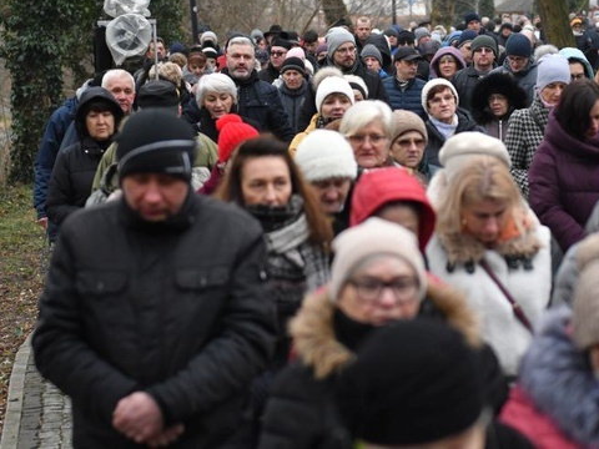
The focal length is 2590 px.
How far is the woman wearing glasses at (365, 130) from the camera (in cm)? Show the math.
Edge pixels: (366, 100), (366, 169)
Real size ≈ 37.7 cm
Size in pixels = 169 − 100 = 69 px
Depth = focal length × real size ÷ size in pixels = 2590 × 37.7 ÷ 69 = 1415.1 cm
